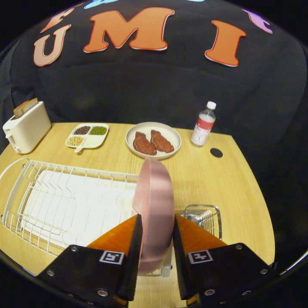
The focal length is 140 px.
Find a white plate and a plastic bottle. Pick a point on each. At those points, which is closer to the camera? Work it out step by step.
White plate: pixel (153, 126), depth ≈ 52.1 cm
Plastic bottle: pixel (204, 124), depth ≈ 41.5 cm
Compare the depths: 41.5 < 52.1
Answer: plastic bottle
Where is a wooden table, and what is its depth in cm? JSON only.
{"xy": [228, 188], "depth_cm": 37.0}
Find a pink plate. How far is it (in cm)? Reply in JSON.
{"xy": [153, 200], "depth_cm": 11.4}
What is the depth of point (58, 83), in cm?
43.5
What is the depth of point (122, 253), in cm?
6.5
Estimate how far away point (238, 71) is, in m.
0.373
